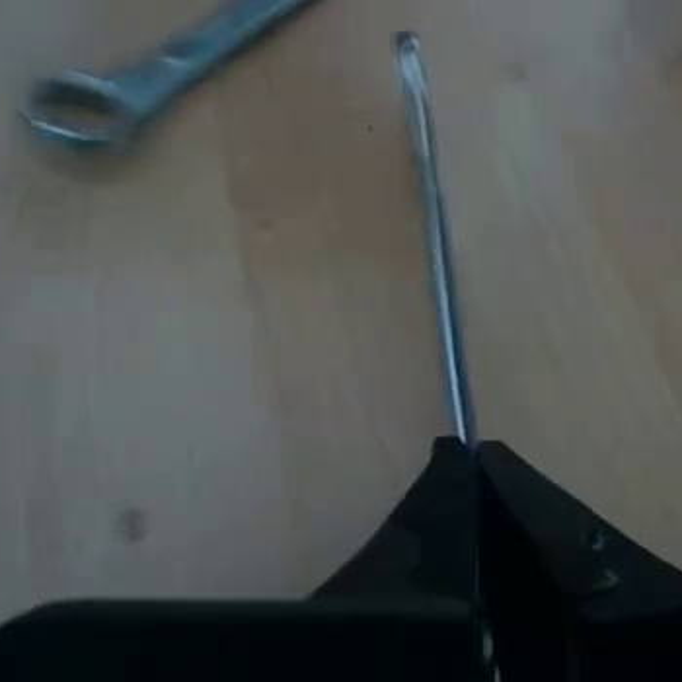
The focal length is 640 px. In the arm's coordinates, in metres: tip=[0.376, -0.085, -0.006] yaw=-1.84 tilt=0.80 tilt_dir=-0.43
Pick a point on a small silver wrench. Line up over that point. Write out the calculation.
Small silver wrench: pixel (86, 108)
Spot straight below the gripper: (470, 463)
Gap right in the image ≈ -0.075 m
Gap up in the image ≈ 0.066 m
Image right, in the arm's axes = (cos(yaw), sin(yaw)) = (cos(-1.84), sin(-1.84)) = (-0.266, -0.964)
Image up, in the arm's axes = (-sin(yaw), cos(yaw)) = (0.964, -0.266)
Move = gap right × image right + gap up × image up = -0.075 × (-0.266, -0.964) + 0.066 × (0.964, -0.266) = (0.084, 0.055) m
Goal = tip + move = (0.376, -0.085) + (0.084, 0.055) = (0.460, -0.030) m
Distance to move = √(0.084² + 0.055²) = 0.100 m
Already lined up (within 0.02 m)? 0.100 ≥ 0.02, so no
